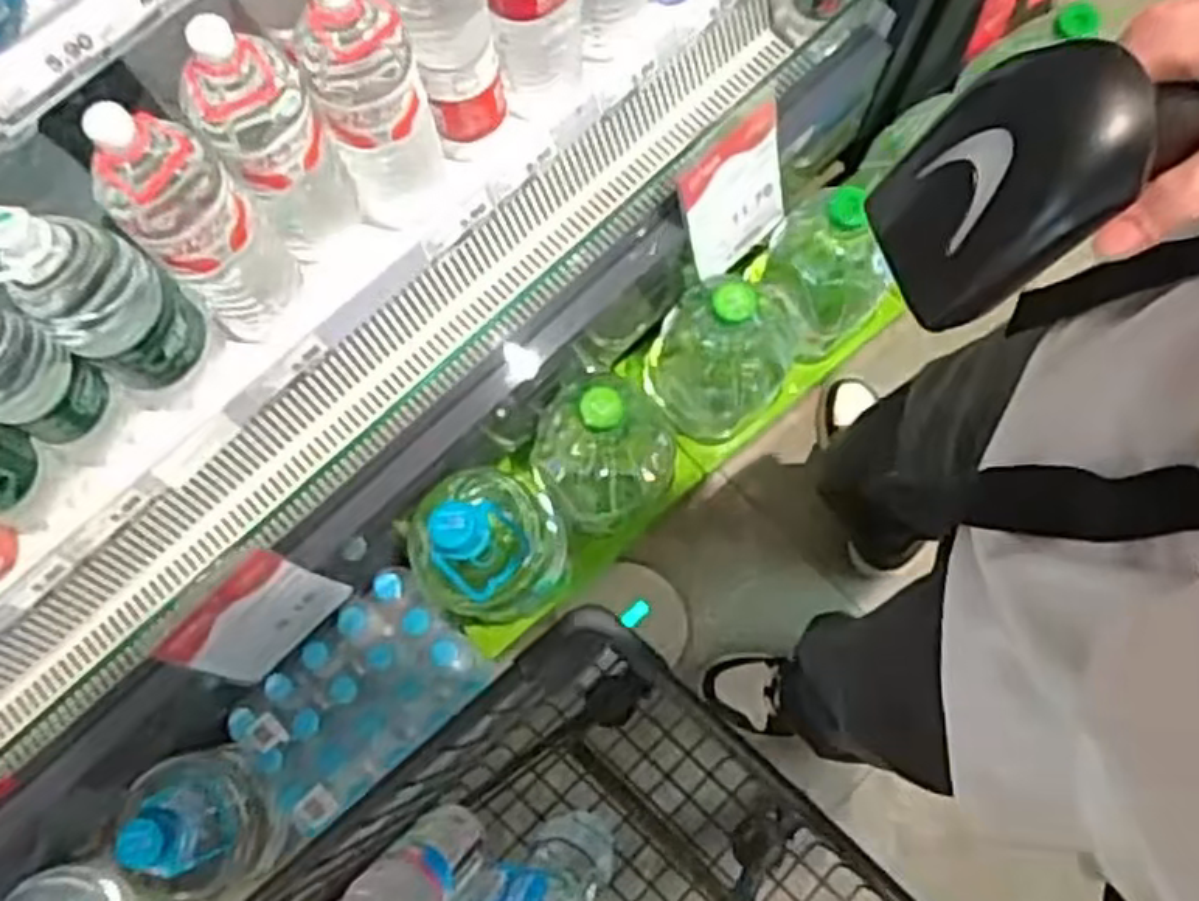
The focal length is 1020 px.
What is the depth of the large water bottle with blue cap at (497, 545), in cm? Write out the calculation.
Opposite edges: (405, 543), (568, 543)
Physical span ~ 18.7 cm
Span in the image = 568 - 405 = 163 px
Distance from the camera = focal length * physical span / span in the image = 1020 * 18.7 / 163 = 117.0 cm
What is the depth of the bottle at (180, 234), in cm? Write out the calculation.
Opposite edges: (86, 108), (287, 308)
Physical span ~ 25.0 cm
Span in the image = sqrt((287 - 86)**2 + (308 - 108)**2) = 284 px
Distance from the camera = focal length * physical span / span in the image = 1020 * 25.0 / 284 = 89.8 cm
